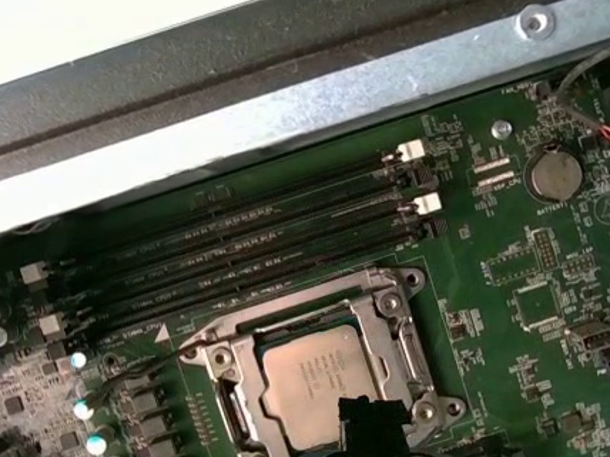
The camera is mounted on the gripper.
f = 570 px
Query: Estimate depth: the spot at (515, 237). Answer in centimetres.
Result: 22.3 cm.
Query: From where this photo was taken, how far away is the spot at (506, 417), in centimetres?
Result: 22.9 cm.
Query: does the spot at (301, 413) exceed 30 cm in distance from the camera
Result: No.
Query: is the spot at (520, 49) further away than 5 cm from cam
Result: Yes.
